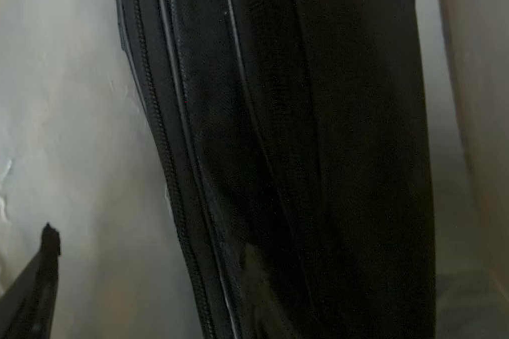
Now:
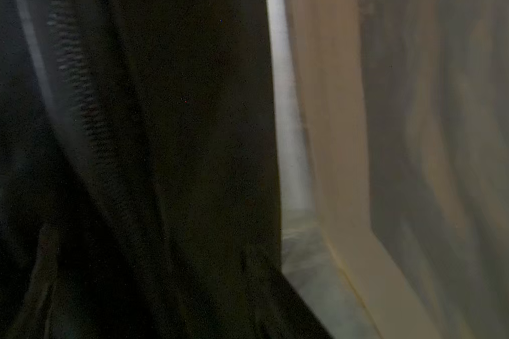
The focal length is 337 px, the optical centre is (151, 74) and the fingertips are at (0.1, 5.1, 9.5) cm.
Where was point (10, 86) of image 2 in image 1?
[213, 57]
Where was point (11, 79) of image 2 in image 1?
[215, 53]
